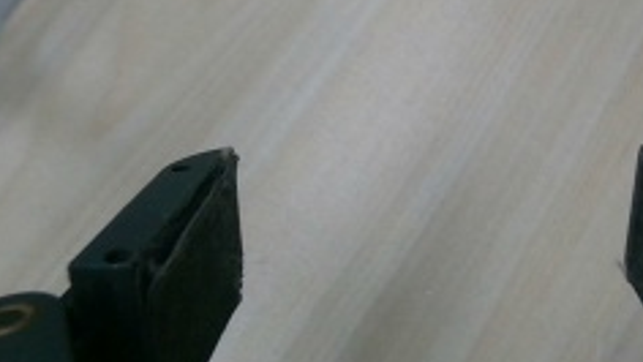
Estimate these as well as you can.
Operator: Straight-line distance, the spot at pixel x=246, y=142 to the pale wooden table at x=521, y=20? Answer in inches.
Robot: 3.9
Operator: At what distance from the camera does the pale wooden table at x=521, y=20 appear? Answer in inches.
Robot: 7.5
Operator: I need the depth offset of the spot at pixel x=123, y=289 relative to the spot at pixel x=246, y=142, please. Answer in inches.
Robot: -4.7
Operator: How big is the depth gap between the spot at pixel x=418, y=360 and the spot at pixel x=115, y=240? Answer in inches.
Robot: 3.4
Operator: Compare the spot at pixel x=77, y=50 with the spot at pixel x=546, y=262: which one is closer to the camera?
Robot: spot at pixel x=546, y=262
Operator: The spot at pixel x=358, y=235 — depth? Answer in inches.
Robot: 6.9
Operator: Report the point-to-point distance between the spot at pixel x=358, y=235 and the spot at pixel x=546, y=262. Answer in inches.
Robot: 2.2
